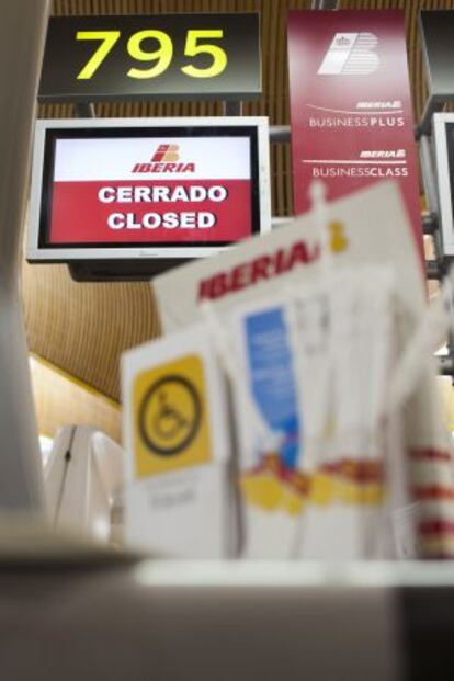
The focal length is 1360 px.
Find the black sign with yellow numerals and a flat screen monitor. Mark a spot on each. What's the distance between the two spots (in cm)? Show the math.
Black sign with yellow numerals: pixel (150, 57), depth ≈ 431.6 cm
Flat screen monitor: pixel (146, 190), depth ≈ 404.7 cm
Difference in the image plane ≈ 45.0 cm
Depth difference = 431.6 − 404.7 = 26.9 cm
Distance = √(difference in the image plane² + depth difference²) = √(45.0² + 26.9²) = 52.4 cm
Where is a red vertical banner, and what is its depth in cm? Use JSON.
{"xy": [352, 104], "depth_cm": 417.9}
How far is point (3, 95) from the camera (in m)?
2.156
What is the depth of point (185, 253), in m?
3.922
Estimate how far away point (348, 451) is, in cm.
180.7
